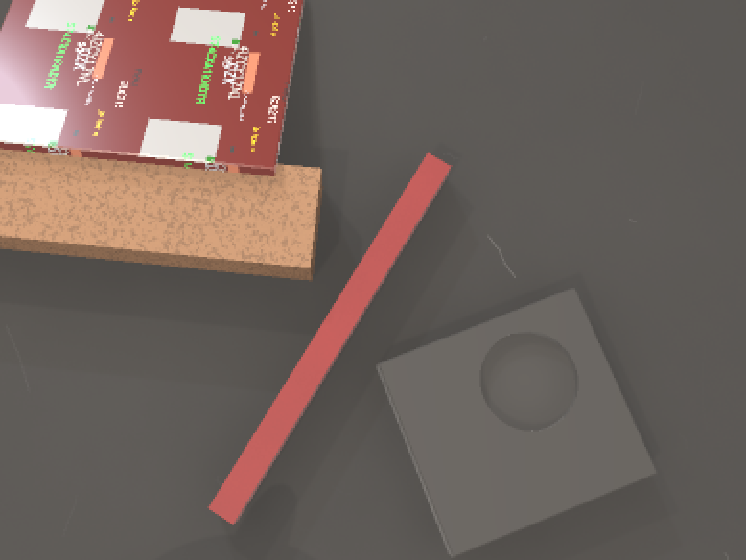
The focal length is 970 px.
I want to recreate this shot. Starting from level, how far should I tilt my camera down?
81 deg
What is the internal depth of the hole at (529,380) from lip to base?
5 millimetres
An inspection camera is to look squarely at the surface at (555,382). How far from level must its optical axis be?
90 deg
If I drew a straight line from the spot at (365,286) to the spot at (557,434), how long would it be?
77 millimetres
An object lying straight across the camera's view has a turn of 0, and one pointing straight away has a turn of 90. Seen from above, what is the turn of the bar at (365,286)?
59 deg
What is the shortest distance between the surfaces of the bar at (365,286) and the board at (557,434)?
13 millimetres
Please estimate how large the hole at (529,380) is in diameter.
32 millimetres
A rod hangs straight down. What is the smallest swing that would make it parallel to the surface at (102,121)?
70 deg
